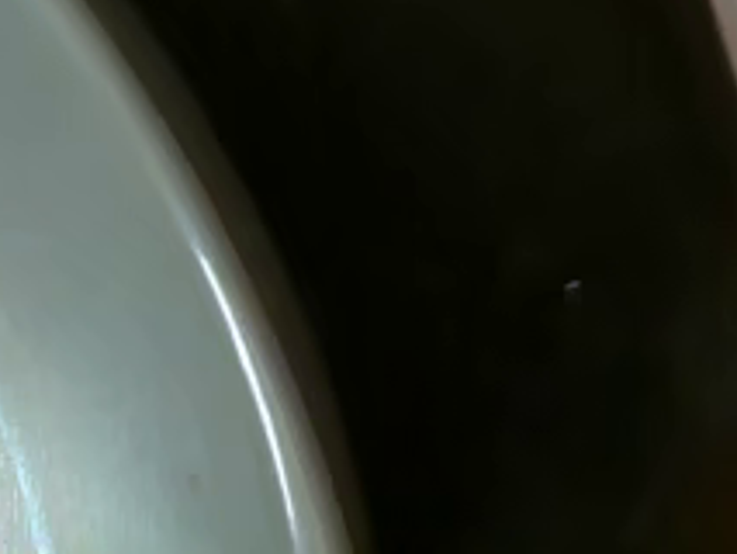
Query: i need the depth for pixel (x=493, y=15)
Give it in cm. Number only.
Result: 8.3
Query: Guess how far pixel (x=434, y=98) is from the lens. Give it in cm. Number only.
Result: 8.7
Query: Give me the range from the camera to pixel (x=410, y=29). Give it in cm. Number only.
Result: 8.6
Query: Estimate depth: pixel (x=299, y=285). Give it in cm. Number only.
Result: 9.7
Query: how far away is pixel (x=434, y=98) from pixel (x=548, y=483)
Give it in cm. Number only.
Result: 3.3
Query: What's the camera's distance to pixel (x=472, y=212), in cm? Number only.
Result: 8.8
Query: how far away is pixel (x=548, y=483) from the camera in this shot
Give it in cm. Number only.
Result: 9.3
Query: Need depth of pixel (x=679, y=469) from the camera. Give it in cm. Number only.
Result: 8.9
